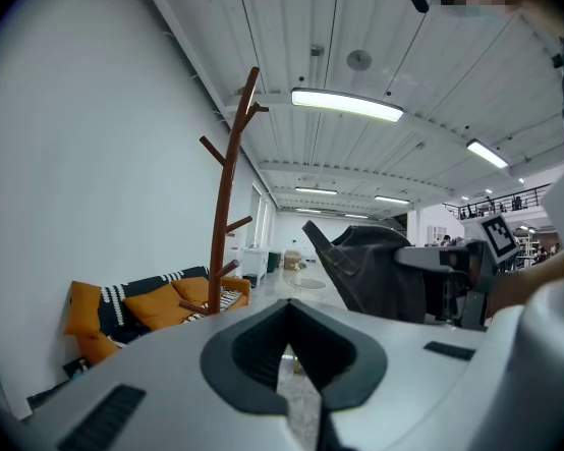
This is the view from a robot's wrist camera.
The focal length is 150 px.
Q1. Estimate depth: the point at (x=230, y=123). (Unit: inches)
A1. 73.4in.

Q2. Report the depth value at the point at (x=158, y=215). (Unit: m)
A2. 1.146m.

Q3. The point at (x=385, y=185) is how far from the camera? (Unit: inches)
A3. 135.5in.

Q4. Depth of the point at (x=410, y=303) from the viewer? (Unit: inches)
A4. 6.3in.

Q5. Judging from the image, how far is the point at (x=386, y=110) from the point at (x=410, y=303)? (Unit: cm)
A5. 175.9cm.

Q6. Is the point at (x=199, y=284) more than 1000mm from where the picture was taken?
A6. Yes.

